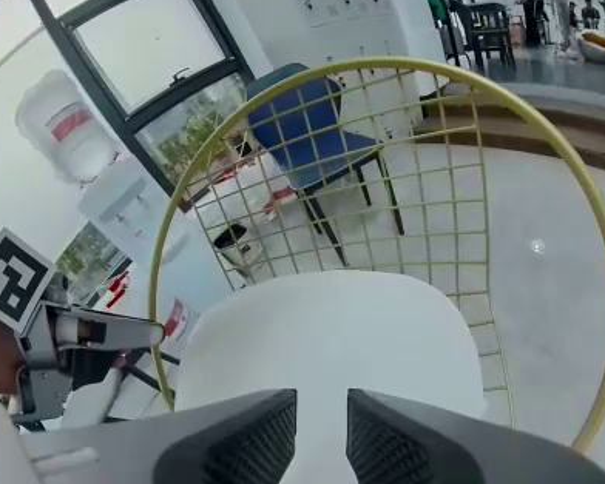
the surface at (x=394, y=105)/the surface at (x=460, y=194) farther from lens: The surface at (x=394, y=105).
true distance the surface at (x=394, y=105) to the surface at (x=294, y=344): 1714 millimetres.
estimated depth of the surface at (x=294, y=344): 289 millimetres.
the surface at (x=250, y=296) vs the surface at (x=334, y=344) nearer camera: The surface at (x=334, y=344).
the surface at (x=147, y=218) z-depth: 891 millimetres.
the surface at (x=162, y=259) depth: 953 millimetres.
